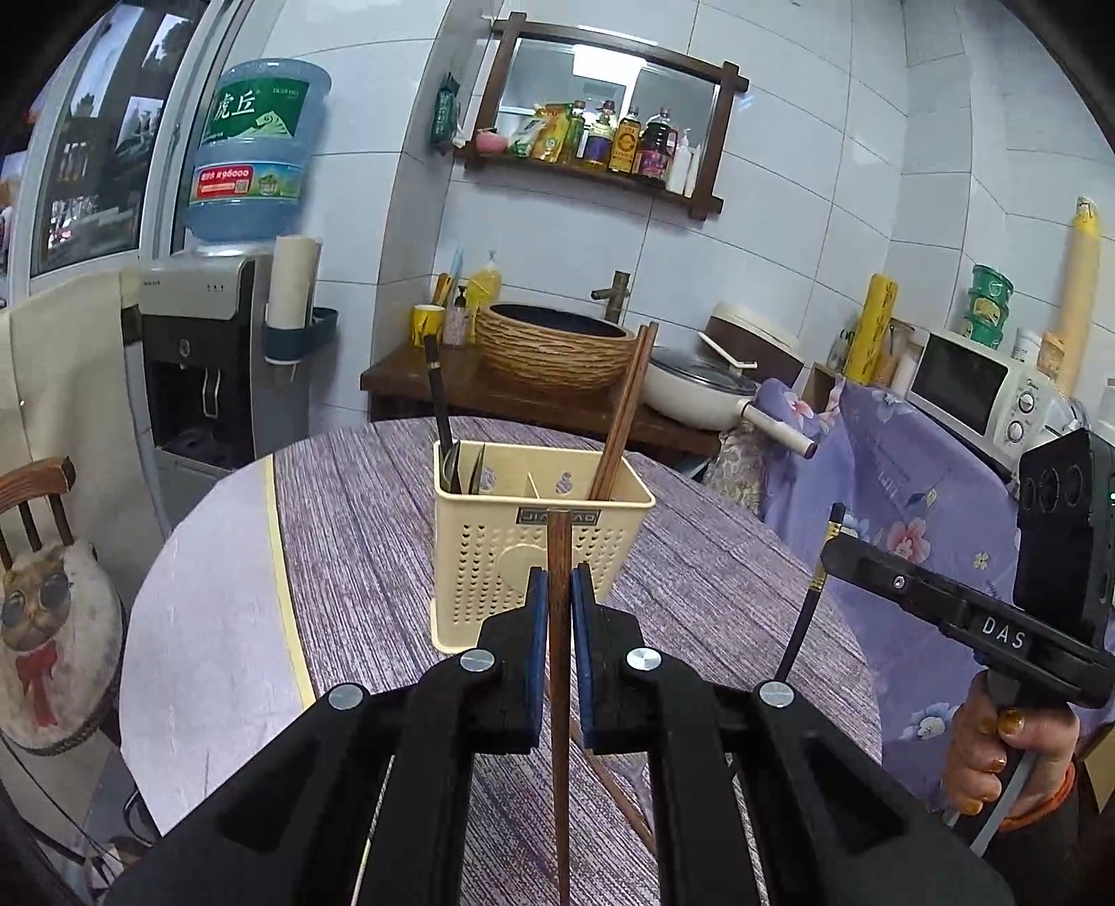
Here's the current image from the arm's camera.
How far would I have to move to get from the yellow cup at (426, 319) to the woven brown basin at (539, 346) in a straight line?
As the crow flies, the yellow cup at (426, 319) to the woven brown basin at (539, 346) is 39.6 centimeters.

